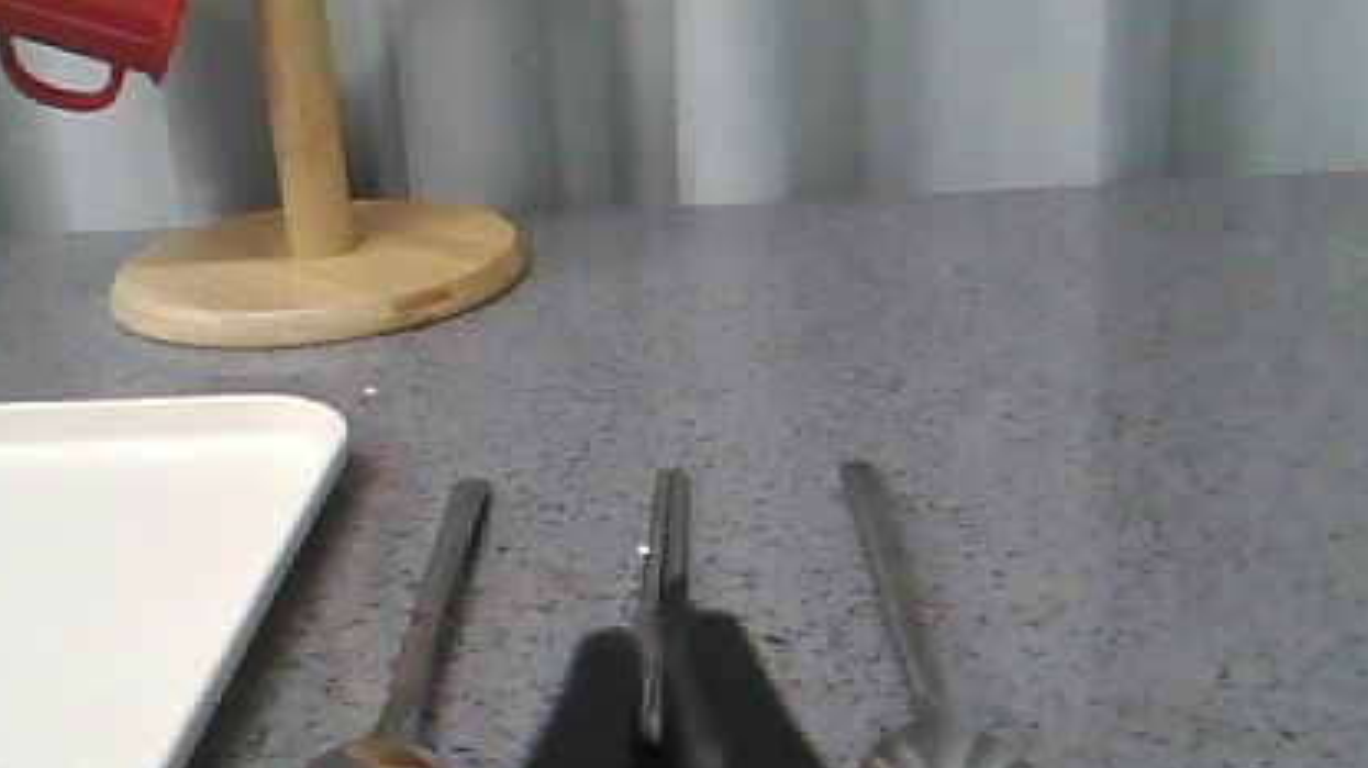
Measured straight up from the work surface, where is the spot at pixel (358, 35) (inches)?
3.0
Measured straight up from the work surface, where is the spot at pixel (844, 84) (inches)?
1.7
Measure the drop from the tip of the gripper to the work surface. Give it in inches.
4.4
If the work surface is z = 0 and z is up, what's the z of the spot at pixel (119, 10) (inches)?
4.3
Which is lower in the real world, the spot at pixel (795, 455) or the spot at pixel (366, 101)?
spot at pixel (795, 455)
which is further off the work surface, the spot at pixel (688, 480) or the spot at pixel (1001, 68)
spot at pixel (1001, 68)
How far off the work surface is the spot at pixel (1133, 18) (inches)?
2.6
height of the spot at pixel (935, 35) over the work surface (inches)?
2.5
